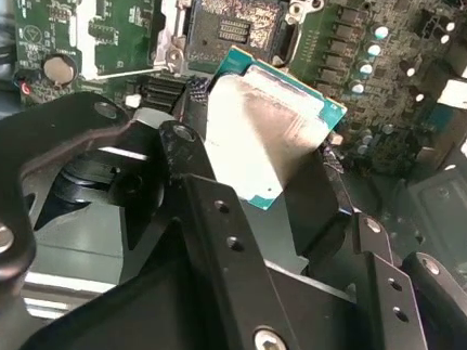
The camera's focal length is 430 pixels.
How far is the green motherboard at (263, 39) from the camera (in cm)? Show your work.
True size: about 28.4 cm
Opposite edges: (17, 39), (451, 39)
Size in pixels = 451 - 17 = 434 px
Distance from the camera = focal length * true size / size in pixels = 430 * 28.4 / 434 = 28.1 cm
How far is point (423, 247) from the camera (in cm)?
26.4
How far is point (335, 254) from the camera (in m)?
0.114
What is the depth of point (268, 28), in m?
0.276
